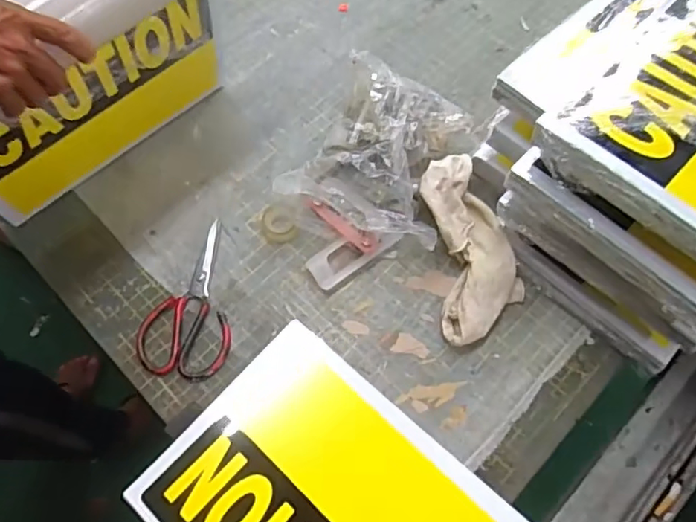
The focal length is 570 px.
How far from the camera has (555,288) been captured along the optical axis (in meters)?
0.70

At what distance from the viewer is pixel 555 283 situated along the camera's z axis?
0.70 meters

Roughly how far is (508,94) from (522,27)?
1.248ft

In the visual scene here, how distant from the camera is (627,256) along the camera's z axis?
56.8 cm

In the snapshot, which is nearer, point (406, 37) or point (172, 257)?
point (172, 257)

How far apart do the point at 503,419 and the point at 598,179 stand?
0.928ft

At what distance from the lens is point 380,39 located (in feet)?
3.01

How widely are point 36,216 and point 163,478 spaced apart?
40.2 centimetres

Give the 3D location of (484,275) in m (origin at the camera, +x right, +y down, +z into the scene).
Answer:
(0.159, 0.017, 0.673)

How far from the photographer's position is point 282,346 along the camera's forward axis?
2.139ft

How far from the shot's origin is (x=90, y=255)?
748 millimetres

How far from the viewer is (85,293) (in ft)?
2.39

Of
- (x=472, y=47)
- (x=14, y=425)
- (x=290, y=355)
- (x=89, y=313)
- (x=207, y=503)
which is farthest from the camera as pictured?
(x=472, y=47)

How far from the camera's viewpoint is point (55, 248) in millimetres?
750

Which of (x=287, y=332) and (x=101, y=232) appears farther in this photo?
(x=101, y=232)

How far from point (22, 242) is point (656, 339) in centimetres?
79.7

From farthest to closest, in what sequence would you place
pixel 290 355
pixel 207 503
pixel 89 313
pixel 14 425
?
pixel 14 425 → pixel 89 313 → pixel 290 355 → pixel 207 503

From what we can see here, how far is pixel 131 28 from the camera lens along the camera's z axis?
0.63 meters

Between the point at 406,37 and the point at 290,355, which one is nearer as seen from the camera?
the point at 290,355

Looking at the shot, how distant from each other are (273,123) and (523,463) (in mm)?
569

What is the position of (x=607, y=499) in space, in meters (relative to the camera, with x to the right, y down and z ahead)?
(0.279, 0.256, 0.622)

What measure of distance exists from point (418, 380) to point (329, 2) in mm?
655

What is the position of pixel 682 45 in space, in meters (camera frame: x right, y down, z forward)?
(0.353, -0.228, 0.614)
